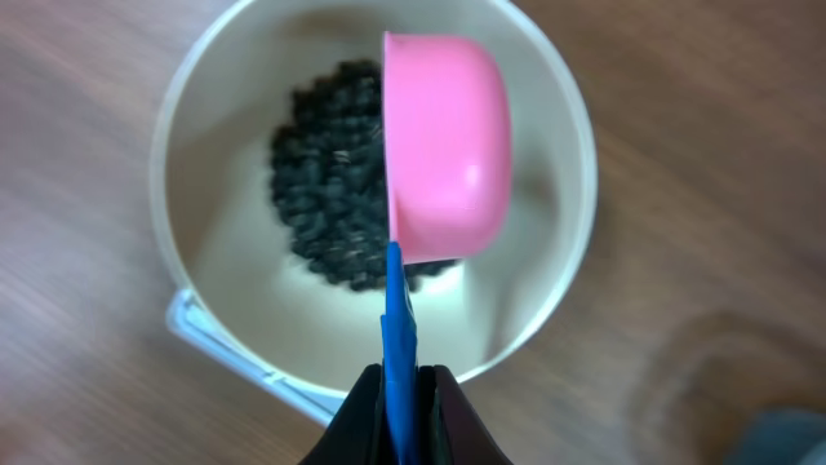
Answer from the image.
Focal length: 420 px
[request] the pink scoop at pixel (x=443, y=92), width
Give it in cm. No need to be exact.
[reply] 4 centimeters
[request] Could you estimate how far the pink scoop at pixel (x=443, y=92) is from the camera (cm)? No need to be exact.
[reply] 13 centimeters
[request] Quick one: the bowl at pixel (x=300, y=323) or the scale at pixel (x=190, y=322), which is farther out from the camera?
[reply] The scale
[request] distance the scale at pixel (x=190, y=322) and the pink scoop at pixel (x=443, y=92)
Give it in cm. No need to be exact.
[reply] 22 centimeters
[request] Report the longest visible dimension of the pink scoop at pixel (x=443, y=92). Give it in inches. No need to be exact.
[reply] 3 inches
